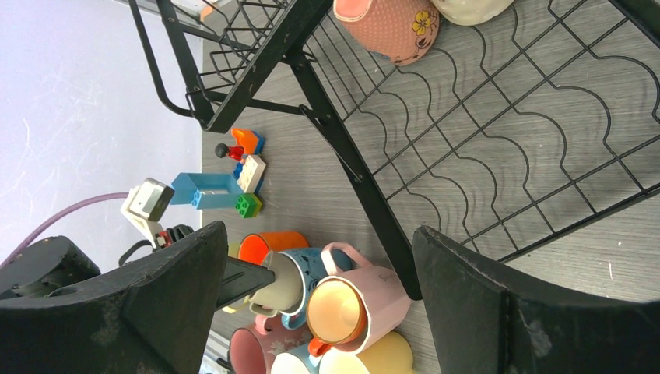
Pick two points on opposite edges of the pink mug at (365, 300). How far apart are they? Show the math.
True size ≈ 11.3 cm
Endpoints: (350, 245), (376, 340)
Size in pixels = √((376 − 350)² + (340 − 245)²) = 98 px
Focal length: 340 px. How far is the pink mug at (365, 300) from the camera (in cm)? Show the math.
Depth = focal length × true size / size in pixels = 340 × 11.3 / 98 = 39.2 cm
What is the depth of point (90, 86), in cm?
67.1
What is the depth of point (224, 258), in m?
0.144
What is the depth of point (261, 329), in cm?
45.7
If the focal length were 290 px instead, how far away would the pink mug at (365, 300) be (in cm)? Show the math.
Depth = focal length × true size / size in pixels = 290 × 11.3 / 98 = 33.4 cm
